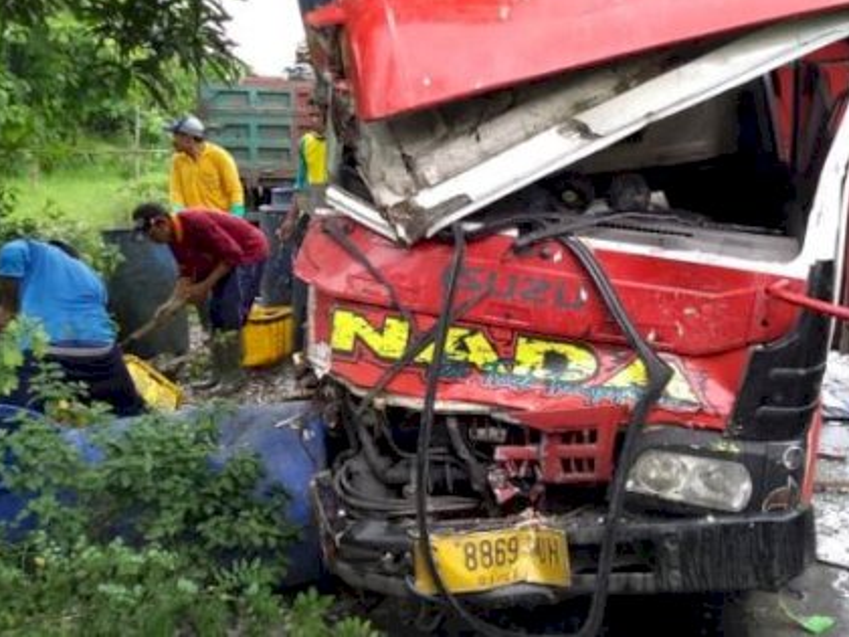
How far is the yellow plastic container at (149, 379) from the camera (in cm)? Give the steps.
Edges: (122, 357), (181, 403)
True span ≈ 35.7 cm
Span in the image = √((181 − 122)² + (403 − 357)²) = 75 px
Focal length ≈ 1220 px
Depth = focal length × true span ÷ span in the image = 1220 × 35.7 ÷ 75 = 580.7 cm
